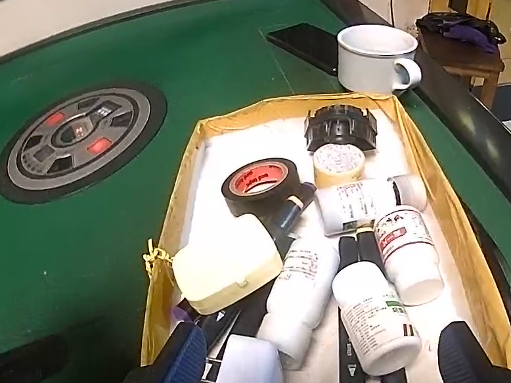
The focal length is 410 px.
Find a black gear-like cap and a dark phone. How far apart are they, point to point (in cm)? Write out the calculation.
Black gear-like cap: at (339, 123), depth ≈ 30.0 cm
Dark phone: at (305, 45), depth ≈ 49.4 cm
Difference in the image plane ≈ 16.2 cm
Depth difference = 49.4 - 30.0 = 19.4 cm
Total distance = √(difference in the image plane² + depth difference²) = √(16.2² + 19.4²) = 25.3 cm
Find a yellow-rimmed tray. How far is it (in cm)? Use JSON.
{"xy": [177, 202], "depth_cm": 27.7}
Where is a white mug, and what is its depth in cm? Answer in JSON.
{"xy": [374, 58], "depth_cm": 36.8}
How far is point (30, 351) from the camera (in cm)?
11.3
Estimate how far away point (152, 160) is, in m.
0.35
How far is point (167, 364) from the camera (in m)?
0.09
